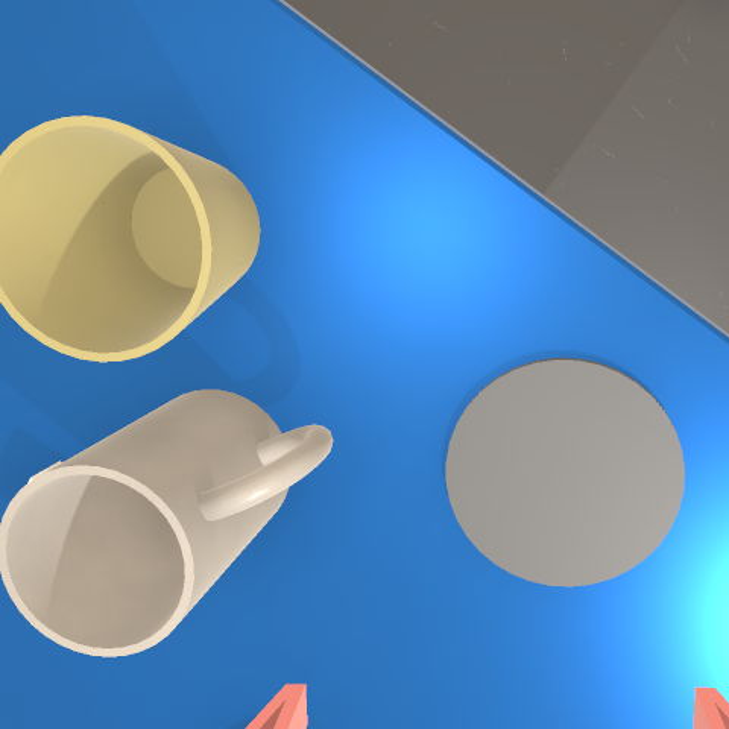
the cup at pixel (116,237) lateral displacement from the jaws: Left 150mm
the mug at pixel (120,544) lateral offset from jaws: Left 146mm
the coaster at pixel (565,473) sideways distance from gripper: Right 26mm
remaining stroke from the fingertips to the mug at pixel (120,544): 187mm
lateral and vertical fingertip move to pixel (299,181): Left 79mm / up 83mm
left/right shift for pixel (456,571): Left 18mm
range to pixel (5,386): 386mm
the coaster ahead of fingertips along the gripper's pointing direction: 211mm
